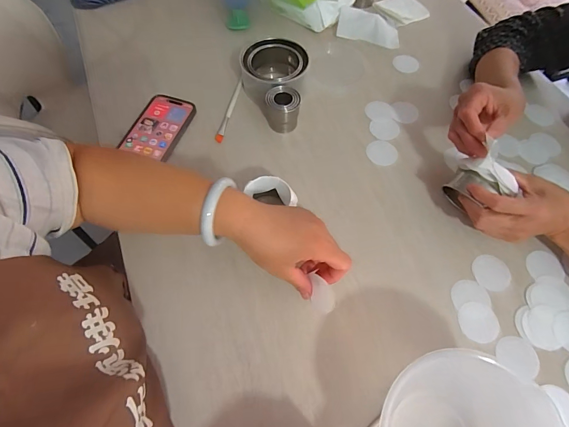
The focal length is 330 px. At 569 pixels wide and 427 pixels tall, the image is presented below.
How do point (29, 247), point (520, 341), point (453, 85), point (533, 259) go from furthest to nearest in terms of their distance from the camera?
point (453, 85) → point (533, 259) → point (520, 341) → point (29, 247)

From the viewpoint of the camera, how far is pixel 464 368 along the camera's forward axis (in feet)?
1.004

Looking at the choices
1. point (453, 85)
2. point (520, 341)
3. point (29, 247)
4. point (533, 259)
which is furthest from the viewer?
point (453, 85)

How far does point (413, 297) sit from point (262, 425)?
0.233 m

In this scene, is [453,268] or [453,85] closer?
[453,268]

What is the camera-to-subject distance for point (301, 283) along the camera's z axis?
38.1cm

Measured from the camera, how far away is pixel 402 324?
1.339 feet

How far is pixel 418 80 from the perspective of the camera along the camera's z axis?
608 millimetres

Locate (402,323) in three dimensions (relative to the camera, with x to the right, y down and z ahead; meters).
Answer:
(0.144, 0.135, 0.409)

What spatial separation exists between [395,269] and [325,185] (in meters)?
0.156

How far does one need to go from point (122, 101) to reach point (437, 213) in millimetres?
597

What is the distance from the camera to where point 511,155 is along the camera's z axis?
54.1 centimetres

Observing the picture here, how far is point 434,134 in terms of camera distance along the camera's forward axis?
1.796 ft

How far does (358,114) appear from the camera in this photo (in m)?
0.566

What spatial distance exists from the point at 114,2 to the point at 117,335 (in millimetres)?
711

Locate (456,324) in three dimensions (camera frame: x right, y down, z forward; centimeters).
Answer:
(20.9, 13.5, 40.3)

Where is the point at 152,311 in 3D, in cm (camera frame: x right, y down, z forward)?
(-16.0, 11.8, 40.2)

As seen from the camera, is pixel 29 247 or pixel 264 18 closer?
pixel 29 247

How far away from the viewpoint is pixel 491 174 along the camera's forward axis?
0.406 metres

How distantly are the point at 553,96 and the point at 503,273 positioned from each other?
39.5cm

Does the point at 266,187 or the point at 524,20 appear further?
the point at 524,20

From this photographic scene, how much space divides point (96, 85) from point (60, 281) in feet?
1.550

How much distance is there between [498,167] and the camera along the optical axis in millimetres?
409
